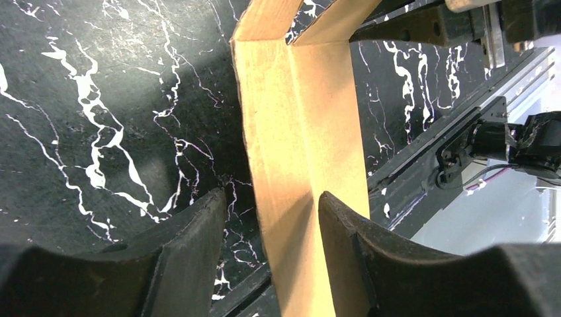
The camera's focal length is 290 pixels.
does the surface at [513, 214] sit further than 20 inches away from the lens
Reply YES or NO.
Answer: YES.
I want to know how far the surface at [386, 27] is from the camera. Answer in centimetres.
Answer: Around 18.5 centimetres.
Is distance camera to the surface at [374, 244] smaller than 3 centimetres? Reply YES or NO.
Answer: NO.
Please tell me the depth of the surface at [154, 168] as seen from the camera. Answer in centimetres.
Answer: 25.4 centimetres or so.
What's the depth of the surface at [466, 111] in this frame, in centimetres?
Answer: I'd say 48.0 centimetres.
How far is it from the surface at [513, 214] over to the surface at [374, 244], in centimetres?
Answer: Just about 79.8 centimetres.
